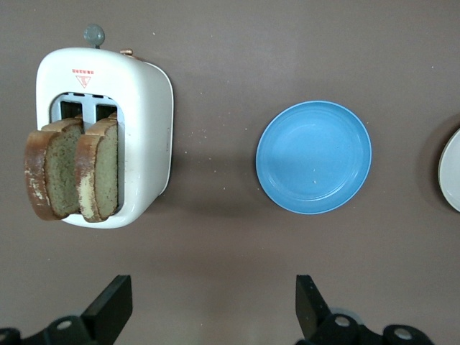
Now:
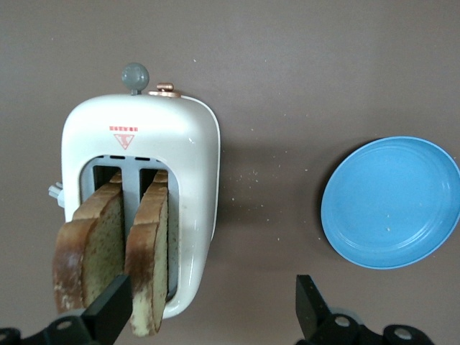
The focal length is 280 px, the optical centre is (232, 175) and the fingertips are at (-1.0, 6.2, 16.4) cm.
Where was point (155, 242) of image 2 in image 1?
[98, 146]
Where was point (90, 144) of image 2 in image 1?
[58, 83]
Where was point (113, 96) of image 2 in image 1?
[76, 48]
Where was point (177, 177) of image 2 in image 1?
[123, 111]
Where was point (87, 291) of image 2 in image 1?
[49, 180]
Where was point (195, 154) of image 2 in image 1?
[138, 95]
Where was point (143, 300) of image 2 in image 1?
[87, 184]
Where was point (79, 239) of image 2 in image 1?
[43, 140]
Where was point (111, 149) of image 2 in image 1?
[73, 87]
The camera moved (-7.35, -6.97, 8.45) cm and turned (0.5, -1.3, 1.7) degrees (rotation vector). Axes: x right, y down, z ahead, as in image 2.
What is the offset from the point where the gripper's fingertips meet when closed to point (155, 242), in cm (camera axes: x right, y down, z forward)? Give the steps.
Match in image 1: (98, 146)
Lens distortion: small
Without the rotation = (98, 146) rotated by (-0.5, 1.3, -1.7) degrees = (105, 153)
Parallax in y = 153 − 242 = -89 px
Pixels from centre = 153 − 175 = -22 px
Depth = (focal length × move down − pixels from centre × move ahead) / parallax = (280 × (-6.97) − (-22) × 8.45) / (-89) = (-1951.6 − (-185.9)) / (-89) = -1765.7 / (-89) = 19.8 cm
Right of the camera = (x − centre x) × depth / focal length = (155 − 232) × 19.8 / 280 = -5.4 cm
Down from the camera = (y − centre y) × depth / focal length = (242 − 175) × 19.8 / 280 = 4.7 cm
Offset = (right, down, depth) − fingertips = (-5.4, 4.7, 19.8) − (-1.0, 6.2, 16.4) = (-4.4, -1.5, 3.4) cm
Would the fingertips close on that exact spot? no
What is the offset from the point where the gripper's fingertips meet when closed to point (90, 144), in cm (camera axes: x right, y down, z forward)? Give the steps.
Match in image 1: (58, 83)
Lens distortion: small
Without the rotation = (58, 83) rotated by (-0.5, 1.3, -1.7) degrees = (65, 92)
Parallax in y = 92 − 144 = -52 px
Pixels from centre = 92 − 175 = -83 px
Depth = (focal length × move down − pixels from centre × move ahead) / parallax = (280 × (-6.97) − (-83) × 8.45) / (-52) = (-1951.6 − (-701.35)) / (-52) = -1250.25 / (-52) = 24.0 cm
Right of the camera = (x − centre x) × depth / focal length = (90 − 232) × 24.0 / 280 = -12.2 cm
Down from the camera = (y − centre y) × depth / focal length = (144 − 175) × 24.0 / 280 = -2.7 cm
Offset = (right, down, depth) − fingertips = (-12.2, -2.7, 24.0) − (-1.0, 6.2, 16.4) = (-11.2, -8.9, 7.6) cm
Would the fingertips close on that exact spot? no
